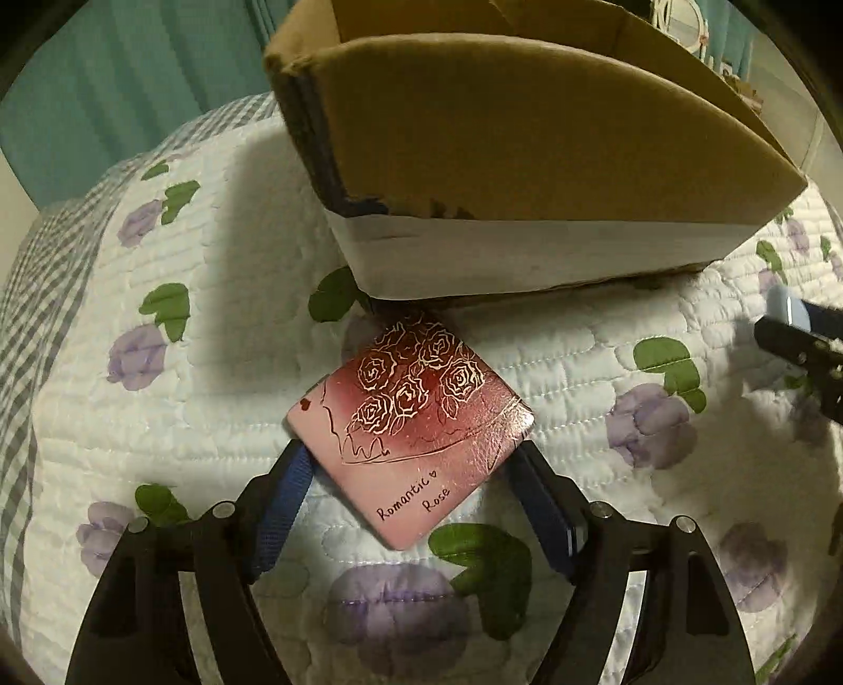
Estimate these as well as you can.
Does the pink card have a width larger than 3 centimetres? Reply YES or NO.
YES.
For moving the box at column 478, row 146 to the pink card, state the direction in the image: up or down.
Down.
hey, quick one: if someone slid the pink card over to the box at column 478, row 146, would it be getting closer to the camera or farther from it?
Closer.
